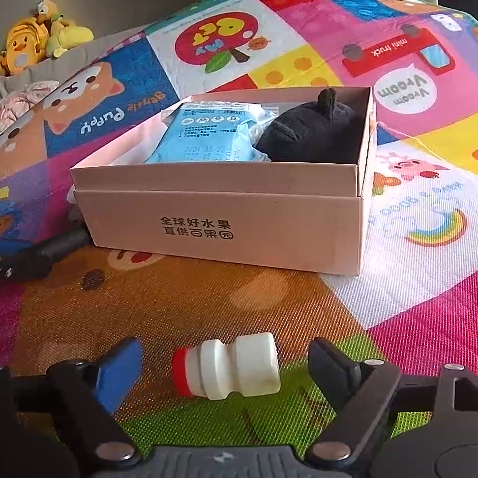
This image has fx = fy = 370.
[request] Range to the box at (298, 216)?
[reply] The camera is 193 millimeters from the box at (298, 216).
[request] Estimate the true distance between the small white bottle at (211, 369) and the box at (298, 216).
[reply] Roughly 95 millimeters.
[request] Tell me the distance between the camera and the black plush toy at (323, 129).
[reply] Somewhere near 243 millimeters.
[request] Of the two, the light-blue packet at (206, 132) and the small white bottle at (211, 369), which is closest to the camera?
[reply] The small white bottle is the nearer one.
[request] Distance from the light-blue packet at (206, 132) to the black plush toy at (323, 129)?
[reply] Looks like 83 millimeters.
[request] Give your best guess for how wide the small white bottle at (211, 369) is.
[reply] Somewhere near 22 millimeters.
